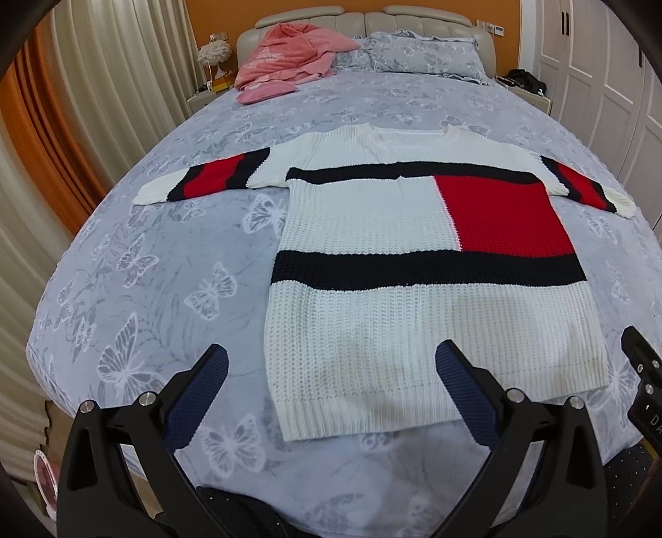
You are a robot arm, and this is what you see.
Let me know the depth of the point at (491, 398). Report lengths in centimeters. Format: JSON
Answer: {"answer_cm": 6.4}
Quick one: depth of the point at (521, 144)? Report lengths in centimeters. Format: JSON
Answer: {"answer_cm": 46.3}
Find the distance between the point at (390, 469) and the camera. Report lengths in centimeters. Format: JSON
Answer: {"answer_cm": 15.5}
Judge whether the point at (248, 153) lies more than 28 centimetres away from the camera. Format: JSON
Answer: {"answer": true}
